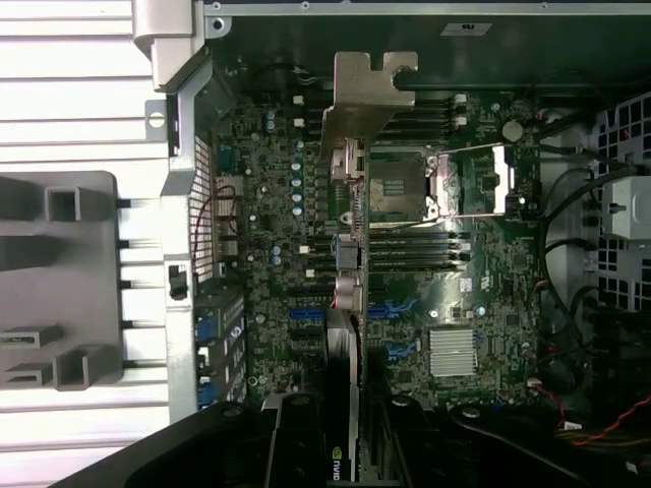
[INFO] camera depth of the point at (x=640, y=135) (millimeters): 340
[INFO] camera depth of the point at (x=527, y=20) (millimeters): 239
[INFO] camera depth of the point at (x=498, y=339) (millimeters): 385
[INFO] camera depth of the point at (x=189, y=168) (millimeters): 238
